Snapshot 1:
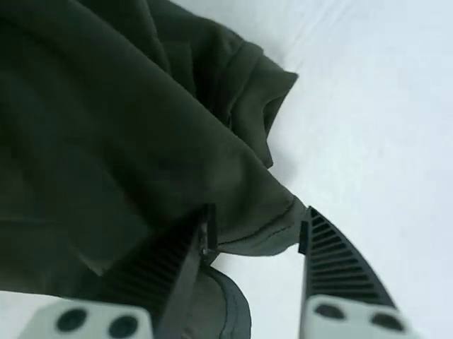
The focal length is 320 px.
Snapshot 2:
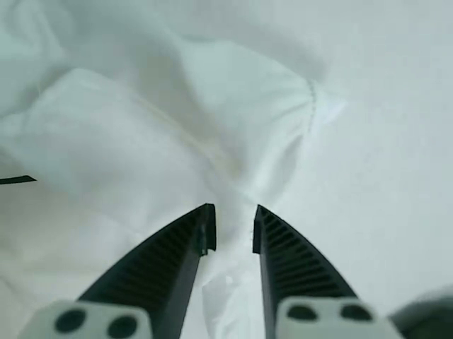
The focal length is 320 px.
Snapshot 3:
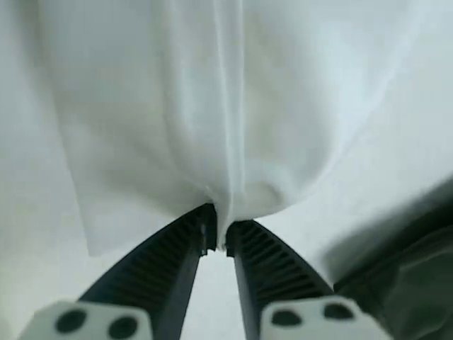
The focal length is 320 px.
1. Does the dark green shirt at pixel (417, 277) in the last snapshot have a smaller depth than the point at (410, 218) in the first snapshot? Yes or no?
Yes.
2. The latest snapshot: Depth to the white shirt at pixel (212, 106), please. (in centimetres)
12.5
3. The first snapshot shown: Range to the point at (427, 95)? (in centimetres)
14.8
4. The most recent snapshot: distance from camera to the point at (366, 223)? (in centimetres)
14.6
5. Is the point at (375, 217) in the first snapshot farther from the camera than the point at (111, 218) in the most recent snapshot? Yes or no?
Yes.
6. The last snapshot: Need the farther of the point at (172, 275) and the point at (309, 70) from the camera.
point at (309, 70)
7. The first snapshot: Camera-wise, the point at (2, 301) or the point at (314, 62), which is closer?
point at (314, 62)
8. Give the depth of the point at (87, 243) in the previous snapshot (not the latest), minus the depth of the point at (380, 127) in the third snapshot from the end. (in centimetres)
2.6
